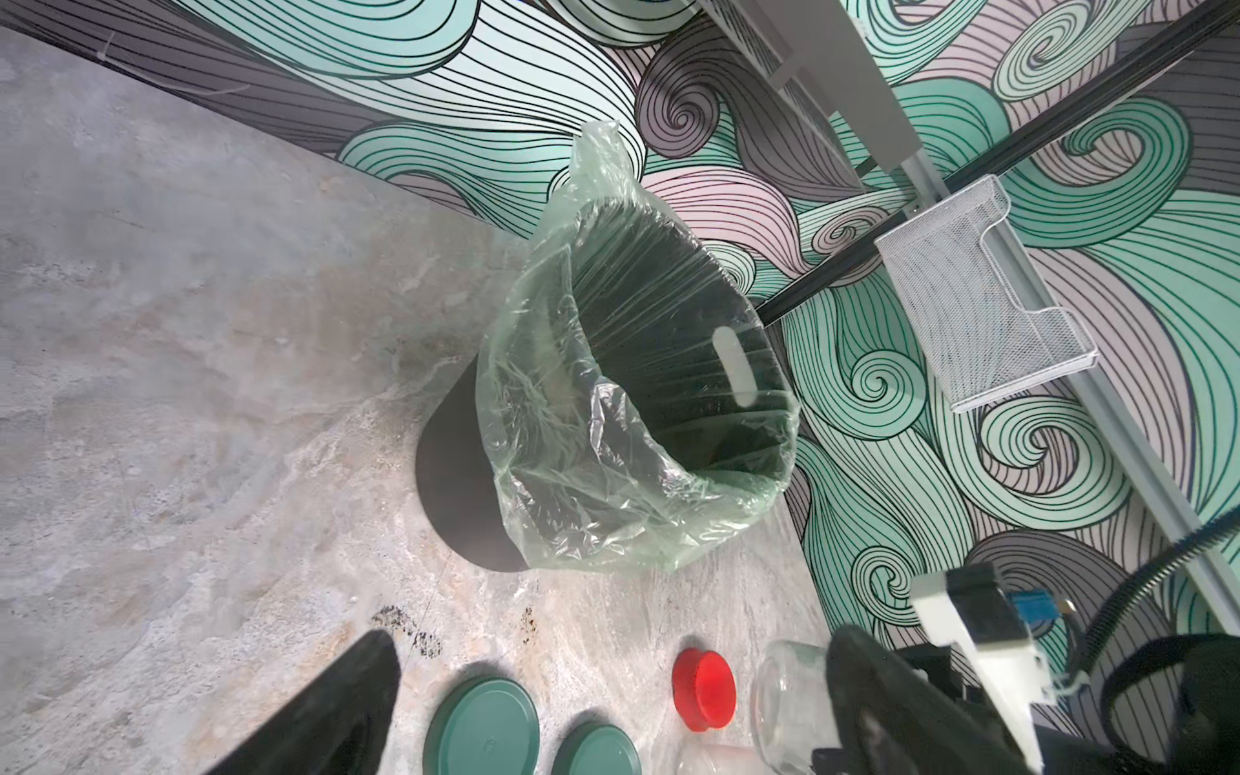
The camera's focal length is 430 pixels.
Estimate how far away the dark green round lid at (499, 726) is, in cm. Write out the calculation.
True size ≈ 8.2 cm
Edge pixels: (430, 726), (538, 726)
Size in pixels = 538 − 430 = 108 px
Depth = focal length × true size / size in pixels = 430 × 8.2 / 108 = 32.6 cm
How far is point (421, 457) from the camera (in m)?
0.38
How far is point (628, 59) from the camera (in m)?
0.46
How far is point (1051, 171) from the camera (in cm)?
60.5
